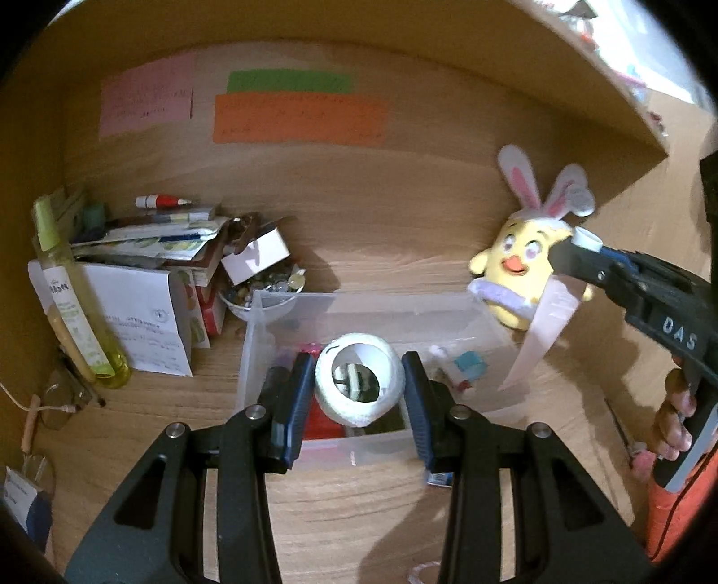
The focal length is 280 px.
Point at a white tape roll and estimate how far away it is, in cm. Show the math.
Position in the image: (370, 351)
Opposite edges: (318, 403), (396, 353)
Apparent size = sqrt((396 - 318)**2 + (403 - 353)**2) = 93 px
Real size ~ 3.8 cm
Distance from the camera = focal length * real size / apparent size = 280 * 3.8 / 93 = 11.4 cm
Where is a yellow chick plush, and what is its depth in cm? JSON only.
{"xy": [514, 268], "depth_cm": 33.9}
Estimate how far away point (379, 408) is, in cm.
10.2
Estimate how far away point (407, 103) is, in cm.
28.2
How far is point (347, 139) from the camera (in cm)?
29.8
